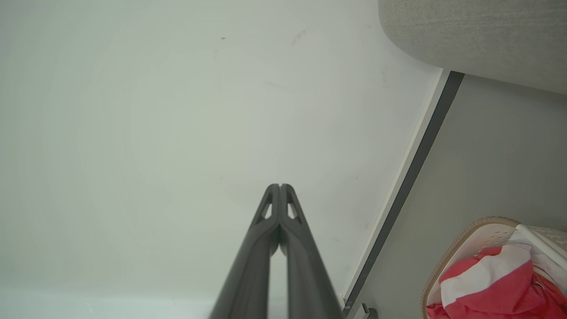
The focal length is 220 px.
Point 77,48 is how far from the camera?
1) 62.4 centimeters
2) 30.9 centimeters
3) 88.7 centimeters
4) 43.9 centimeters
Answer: 4
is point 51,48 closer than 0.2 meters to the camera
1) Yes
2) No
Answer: 2
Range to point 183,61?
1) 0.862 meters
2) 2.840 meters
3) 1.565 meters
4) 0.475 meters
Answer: 4
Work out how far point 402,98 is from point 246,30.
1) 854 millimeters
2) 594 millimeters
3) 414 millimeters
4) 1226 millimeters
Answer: 3
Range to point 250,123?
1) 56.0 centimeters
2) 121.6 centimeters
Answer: 1
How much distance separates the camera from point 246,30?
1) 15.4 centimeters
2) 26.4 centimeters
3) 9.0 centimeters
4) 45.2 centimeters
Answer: 4
